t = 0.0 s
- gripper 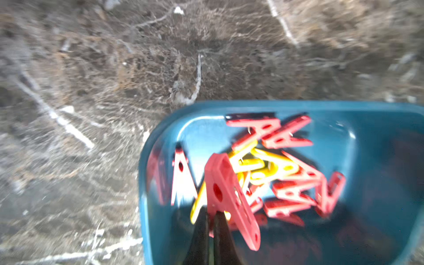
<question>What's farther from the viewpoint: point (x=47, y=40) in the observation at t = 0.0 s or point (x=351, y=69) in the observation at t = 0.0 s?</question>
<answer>point (x=351, y=69) in the observation at t = 0.0 s</answer>
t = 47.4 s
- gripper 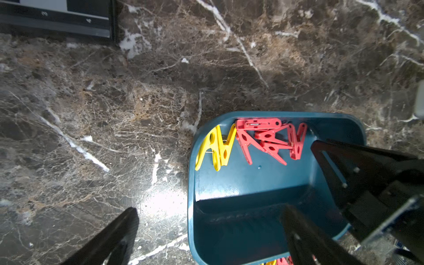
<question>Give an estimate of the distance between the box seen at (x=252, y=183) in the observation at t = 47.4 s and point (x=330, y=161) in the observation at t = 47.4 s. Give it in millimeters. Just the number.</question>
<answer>112</answer>
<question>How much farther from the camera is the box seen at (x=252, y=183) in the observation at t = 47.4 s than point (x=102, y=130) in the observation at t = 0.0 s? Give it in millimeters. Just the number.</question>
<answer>76</answer>
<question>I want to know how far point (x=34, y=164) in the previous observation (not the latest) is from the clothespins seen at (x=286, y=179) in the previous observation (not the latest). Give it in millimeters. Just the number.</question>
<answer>279</answer>
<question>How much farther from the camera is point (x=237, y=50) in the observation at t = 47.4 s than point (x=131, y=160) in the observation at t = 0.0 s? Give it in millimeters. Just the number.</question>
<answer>40</answer>
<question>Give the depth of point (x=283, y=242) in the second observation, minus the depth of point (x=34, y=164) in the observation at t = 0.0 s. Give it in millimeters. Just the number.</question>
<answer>37</answer>
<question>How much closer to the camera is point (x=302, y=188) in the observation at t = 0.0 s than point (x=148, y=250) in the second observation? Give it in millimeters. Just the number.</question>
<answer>27</answer>
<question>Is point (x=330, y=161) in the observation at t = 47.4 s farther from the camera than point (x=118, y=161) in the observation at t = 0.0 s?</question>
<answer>yes</answer>
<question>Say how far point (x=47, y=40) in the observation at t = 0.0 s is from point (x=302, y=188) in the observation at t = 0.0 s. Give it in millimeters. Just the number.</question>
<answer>298</answer>
